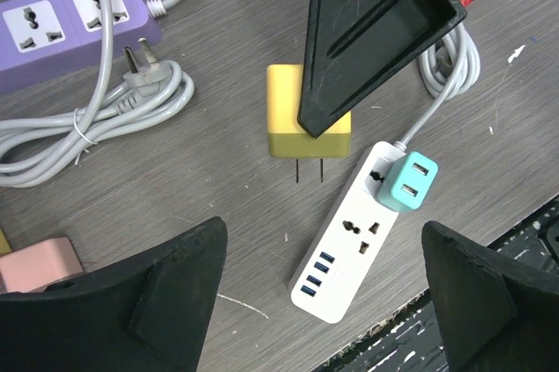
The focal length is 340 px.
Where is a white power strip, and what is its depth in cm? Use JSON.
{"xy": [332, 270], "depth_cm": 27.8}
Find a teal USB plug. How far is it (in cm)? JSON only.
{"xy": [414, 170], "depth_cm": 24.7}
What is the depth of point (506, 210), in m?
0.34
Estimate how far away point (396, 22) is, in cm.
14.0
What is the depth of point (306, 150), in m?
0.16
